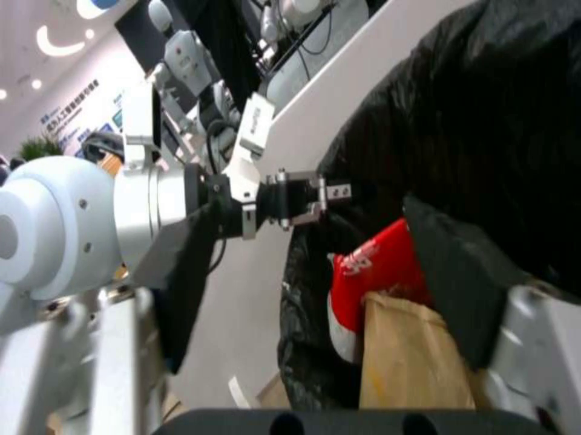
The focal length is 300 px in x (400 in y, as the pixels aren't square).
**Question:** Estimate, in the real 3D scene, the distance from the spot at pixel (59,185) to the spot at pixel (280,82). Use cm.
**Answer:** 102.8cm

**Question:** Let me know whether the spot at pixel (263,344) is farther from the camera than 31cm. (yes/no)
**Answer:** yes

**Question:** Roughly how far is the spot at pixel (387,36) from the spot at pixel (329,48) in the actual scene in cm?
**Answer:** 58.4cm

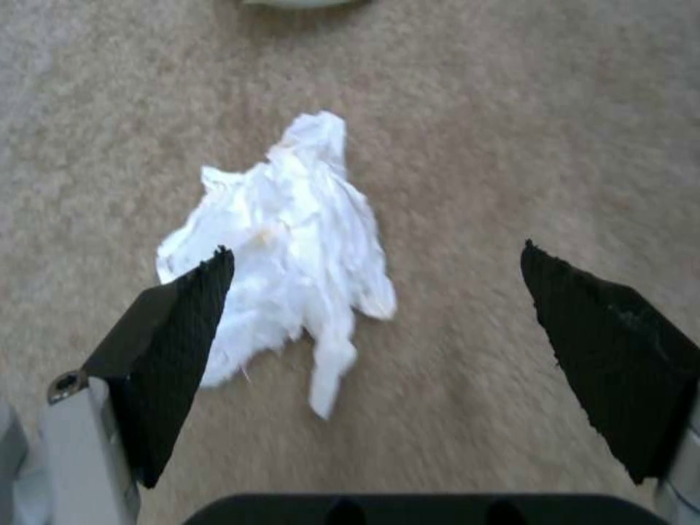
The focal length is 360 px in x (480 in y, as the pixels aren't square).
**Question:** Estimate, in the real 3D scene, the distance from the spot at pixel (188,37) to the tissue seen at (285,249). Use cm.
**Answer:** 15.3cm

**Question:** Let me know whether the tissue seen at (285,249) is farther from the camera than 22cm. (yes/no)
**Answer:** no

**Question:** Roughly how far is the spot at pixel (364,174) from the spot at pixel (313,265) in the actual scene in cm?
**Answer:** 6.6cm

